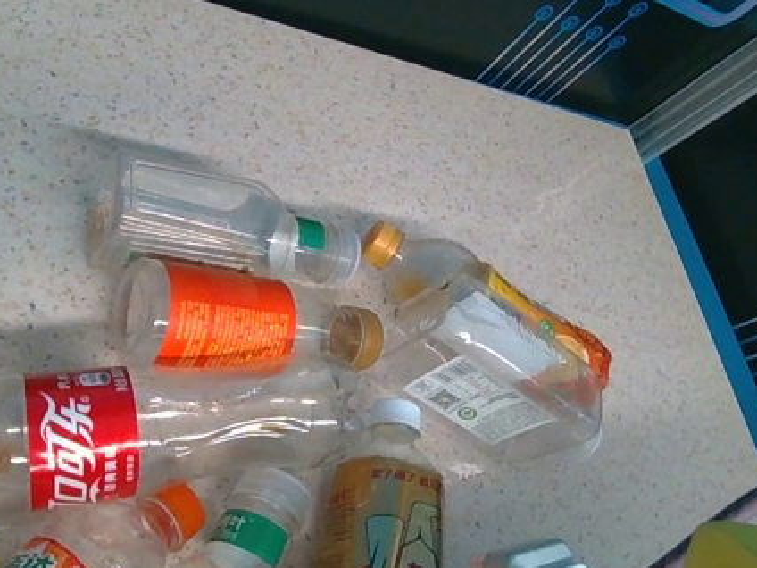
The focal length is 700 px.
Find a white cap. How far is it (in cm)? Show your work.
Location: (388, 411)
Edge pixels: (370, 409), (420, 416)
Size in the image = √((420 − 370)² + (416 − 409)²) = 50 px
Real size ≈ 3.0 cm
Depth = focal length × real size / size in the image = 700 × 3.0 / 50 = 42.0 cm
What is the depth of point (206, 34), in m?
0.524
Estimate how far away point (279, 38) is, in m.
0.566
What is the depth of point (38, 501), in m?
0.294
